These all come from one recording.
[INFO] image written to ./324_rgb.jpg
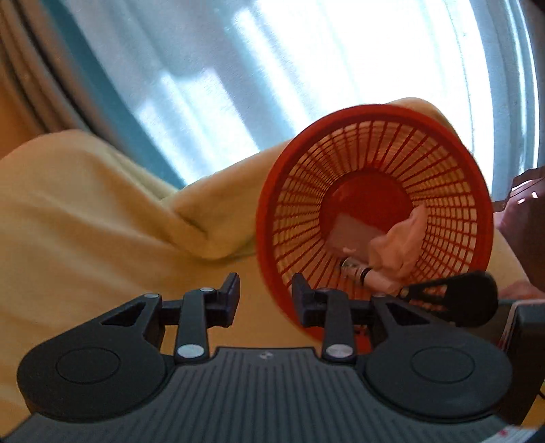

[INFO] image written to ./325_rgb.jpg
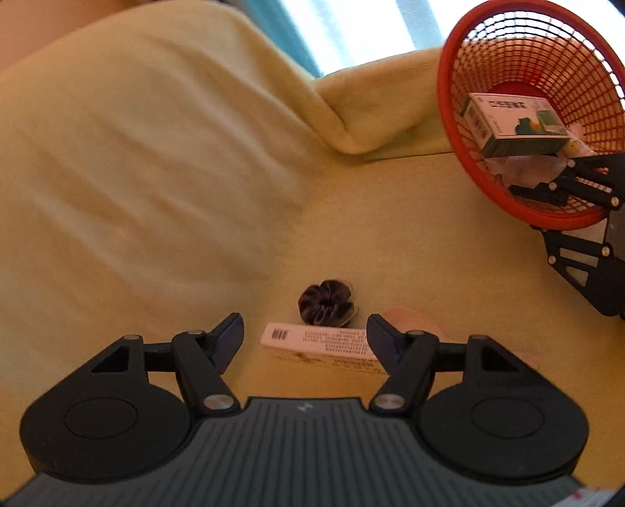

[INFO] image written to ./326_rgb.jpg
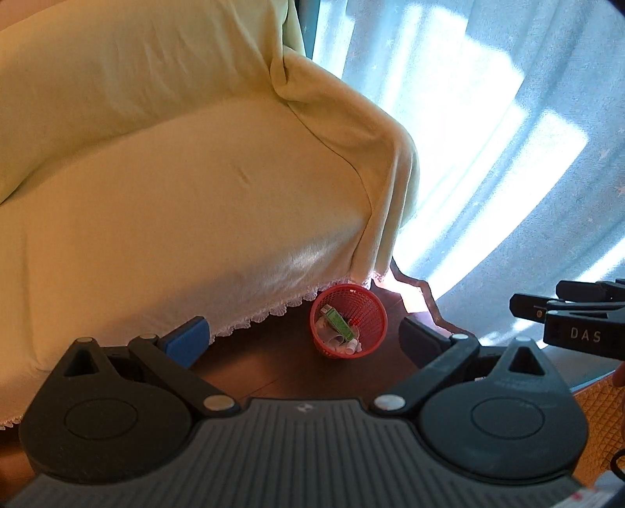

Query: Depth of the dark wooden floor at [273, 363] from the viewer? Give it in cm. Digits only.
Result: 75.7
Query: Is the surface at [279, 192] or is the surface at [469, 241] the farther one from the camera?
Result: surface at [469, 241]
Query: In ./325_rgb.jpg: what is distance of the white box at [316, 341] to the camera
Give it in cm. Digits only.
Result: 24.3
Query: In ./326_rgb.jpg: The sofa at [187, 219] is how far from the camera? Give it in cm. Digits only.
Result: 53.2
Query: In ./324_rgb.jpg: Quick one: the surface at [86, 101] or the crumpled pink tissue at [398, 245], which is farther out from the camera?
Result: surface at [86, 101]
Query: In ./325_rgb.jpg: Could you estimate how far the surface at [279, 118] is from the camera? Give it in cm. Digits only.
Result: 41.2
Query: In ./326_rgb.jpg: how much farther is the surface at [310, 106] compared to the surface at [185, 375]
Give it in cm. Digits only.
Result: 61.9
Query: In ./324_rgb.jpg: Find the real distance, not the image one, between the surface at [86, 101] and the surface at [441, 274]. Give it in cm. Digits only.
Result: 67.5
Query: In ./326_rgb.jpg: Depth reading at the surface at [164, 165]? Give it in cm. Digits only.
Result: 60.9
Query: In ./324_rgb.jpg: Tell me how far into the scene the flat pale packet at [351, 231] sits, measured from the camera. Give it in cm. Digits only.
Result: 33.8
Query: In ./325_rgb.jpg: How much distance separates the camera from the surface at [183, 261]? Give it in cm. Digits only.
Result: 28.5
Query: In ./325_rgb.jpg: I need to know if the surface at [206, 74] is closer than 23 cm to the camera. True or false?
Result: false
